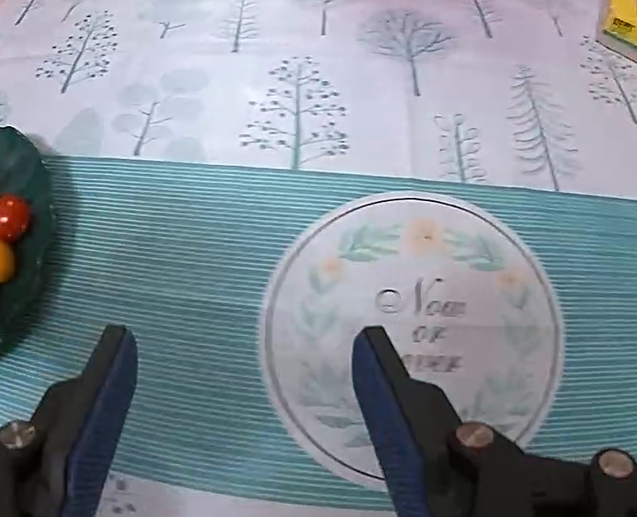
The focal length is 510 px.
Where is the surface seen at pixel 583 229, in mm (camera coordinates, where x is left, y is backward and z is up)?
(-205, -349, 17)

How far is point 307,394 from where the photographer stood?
296 millimetres

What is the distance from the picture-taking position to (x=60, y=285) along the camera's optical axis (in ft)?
1.052

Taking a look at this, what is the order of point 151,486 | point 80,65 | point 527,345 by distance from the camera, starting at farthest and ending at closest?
1. point 80,65
2. point 527,345
3. point 151,486

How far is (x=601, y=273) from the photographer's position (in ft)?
1.093

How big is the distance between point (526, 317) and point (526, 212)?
83 mm

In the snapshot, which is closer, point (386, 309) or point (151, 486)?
point (151, 486)

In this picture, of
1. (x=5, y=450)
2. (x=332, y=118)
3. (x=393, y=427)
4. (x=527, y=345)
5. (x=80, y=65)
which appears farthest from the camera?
(x=80, y=65)

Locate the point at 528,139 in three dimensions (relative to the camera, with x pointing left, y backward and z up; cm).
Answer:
(-17.8, -38.7, 9.3)

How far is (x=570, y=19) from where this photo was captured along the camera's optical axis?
470mm

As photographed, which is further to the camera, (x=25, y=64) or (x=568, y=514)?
(x=25, y=64)

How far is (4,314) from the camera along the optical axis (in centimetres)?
29.0

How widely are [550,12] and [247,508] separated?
1.807 ft

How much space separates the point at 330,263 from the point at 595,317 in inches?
7.65

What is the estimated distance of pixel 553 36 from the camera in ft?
1.487

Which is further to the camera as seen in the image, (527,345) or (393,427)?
(527,345)

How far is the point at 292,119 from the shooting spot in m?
0.392

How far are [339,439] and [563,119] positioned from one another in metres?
0.326

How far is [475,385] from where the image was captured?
0.980ft

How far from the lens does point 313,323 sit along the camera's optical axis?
12.43 inches

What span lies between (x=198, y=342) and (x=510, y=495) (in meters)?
0.259

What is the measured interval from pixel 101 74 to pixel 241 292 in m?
0.262

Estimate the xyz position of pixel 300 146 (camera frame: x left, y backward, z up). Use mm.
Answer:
(13, -379, 85)
